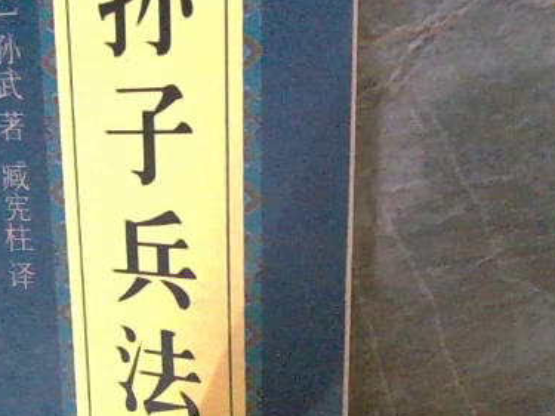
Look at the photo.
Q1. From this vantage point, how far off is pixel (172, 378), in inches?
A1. 3.3 in or so.

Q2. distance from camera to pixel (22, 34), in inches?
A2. Its depth is about 3.3 in.

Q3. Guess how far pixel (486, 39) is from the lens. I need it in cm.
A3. It's 7.0 cm away.

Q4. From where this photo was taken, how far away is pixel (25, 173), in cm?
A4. Pixel (25, 173) sits about 8.7 cm away.

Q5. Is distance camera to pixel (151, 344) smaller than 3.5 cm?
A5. No

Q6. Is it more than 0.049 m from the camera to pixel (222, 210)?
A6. Yes

